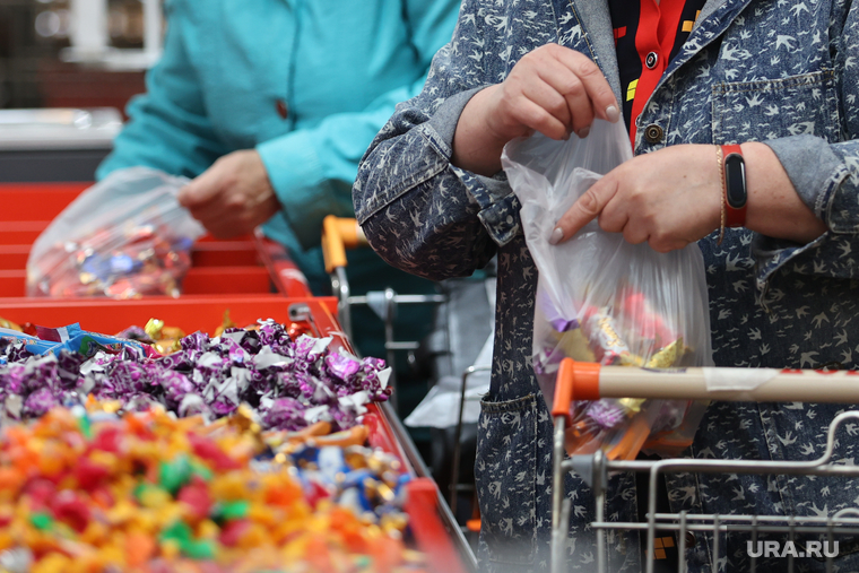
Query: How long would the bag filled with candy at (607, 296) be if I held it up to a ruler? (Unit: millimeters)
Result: 294 mm
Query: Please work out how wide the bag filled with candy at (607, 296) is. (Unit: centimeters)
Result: 15.7 cm
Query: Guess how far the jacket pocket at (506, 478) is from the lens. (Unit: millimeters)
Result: 1326 mm
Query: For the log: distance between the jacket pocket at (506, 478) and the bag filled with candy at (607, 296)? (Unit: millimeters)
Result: 245 mm
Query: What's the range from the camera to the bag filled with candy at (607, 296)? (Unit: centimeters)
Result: 118.5 cm
